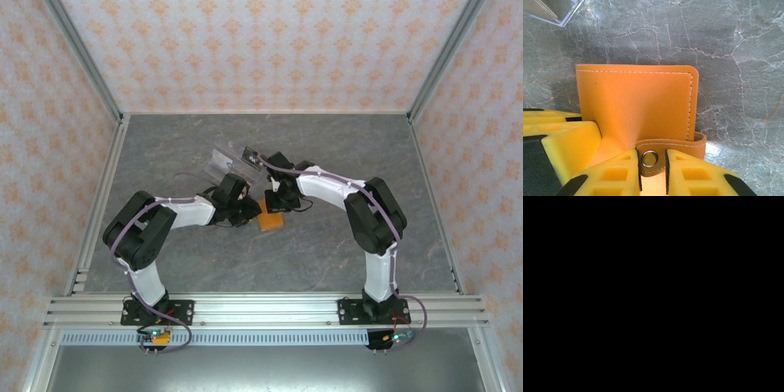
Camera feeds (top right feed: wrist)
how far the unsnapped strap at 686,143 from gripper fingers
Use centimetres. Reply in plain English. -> I estimate 2.0 centimetres.
